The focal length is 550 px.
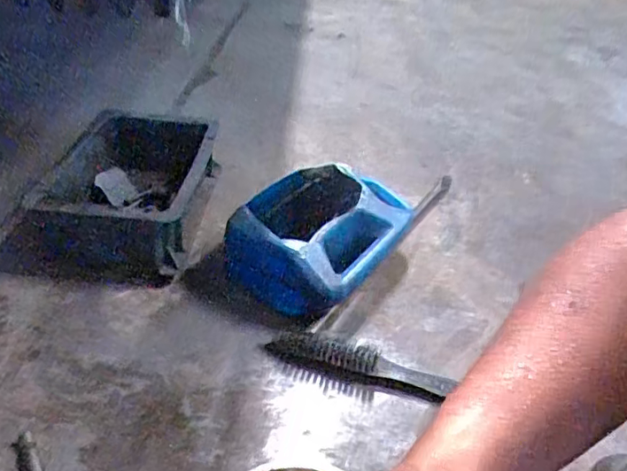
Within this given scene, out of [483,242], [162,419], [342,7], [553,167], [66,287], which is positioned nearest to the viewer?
[162,419]

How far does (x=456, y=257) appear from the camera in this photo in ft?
3.056

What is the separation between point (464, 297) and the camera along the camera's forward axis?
0.854 metres

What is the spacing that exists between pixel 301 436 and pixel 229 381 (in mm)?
117

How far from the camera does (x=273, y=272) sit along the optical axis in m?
0.780

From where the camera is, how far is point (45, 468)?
1.888 ft

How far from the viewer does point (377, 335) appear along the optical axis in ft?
2.547

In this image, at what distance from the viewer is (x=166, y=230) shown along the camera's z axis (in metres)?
0.814

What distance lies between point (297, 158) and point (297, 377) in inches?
22.95

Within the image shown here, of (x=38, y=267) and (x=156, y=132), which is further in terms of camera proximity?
(x=156, y=132)

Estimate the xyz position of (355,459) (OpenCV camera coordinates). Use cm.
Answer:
(4.9, 25.9, 64.1)

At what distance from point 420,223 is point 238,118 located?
1.846ft

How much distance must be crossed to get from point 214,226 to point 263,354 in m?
0.288

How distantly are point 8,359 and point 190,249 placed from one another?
0.289 meters

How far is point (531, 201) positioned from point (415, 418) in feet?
1.970

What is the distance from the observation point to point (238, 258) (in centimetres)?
80.7

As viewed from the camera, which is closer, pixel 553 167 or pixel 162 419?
pixel 162 419

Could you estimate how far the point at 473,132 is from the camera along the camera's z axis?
1323 mm

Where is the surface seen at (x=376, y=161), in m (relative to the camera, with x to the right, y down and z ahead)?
(0.136, -0.158, 1.187)

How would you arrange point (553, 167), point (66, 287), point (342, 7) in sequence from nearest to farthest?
point (66, 287)
point (553, 167)
point (342, 7)

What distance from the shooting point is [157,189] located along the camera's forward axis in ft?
3.313

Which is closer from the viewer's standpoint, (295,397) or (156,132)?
(295,397)

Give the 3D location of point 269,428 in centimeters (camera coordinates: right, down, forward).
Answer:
(-5.2, 22.8, 65.3)
